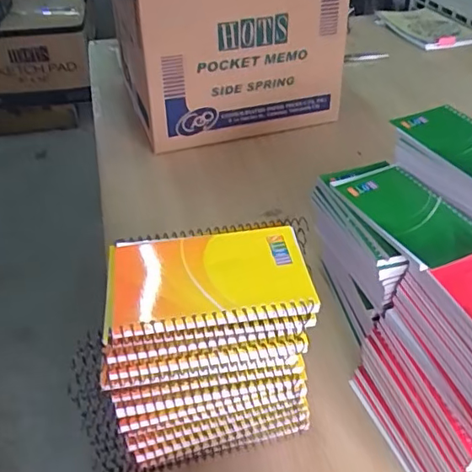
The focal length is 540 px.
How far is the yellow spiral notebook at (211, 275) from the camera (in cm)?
37.1
